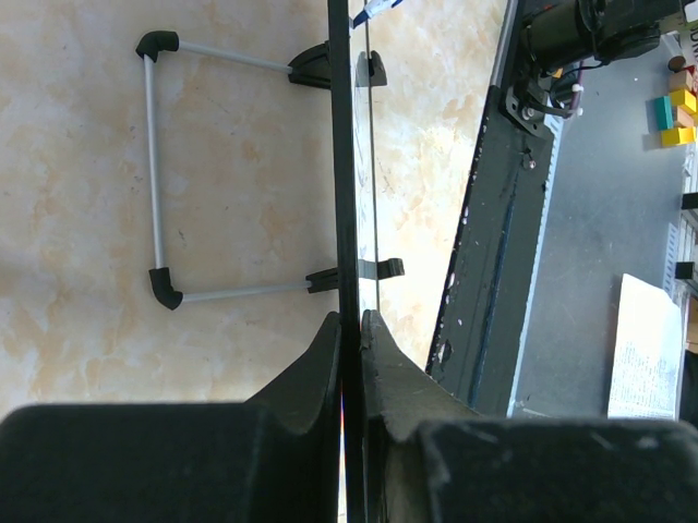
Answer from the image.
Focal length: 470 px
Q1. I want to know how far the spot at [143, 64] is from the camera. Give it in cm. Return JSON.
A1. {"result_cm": 26.9}

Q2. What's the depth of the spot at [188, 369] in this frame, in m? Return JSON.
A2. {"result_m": 0.278}

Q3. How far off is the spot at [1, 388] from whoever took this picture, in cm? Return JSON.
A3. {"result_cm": 22.4}

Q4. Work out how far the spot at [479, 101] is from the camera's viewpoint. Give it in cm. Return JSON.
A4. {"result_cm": 46.1}

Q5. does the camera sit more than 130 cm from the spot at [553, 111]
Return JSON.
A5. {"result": false}

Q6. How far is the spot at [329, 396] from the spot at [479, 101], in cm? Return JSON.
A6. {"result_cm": 44.0}

